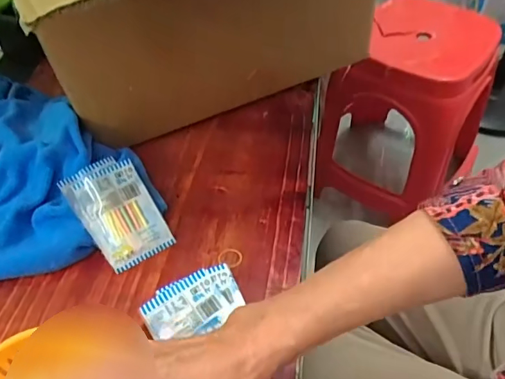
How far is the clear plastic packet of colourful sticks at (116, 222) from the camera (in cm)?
49.1
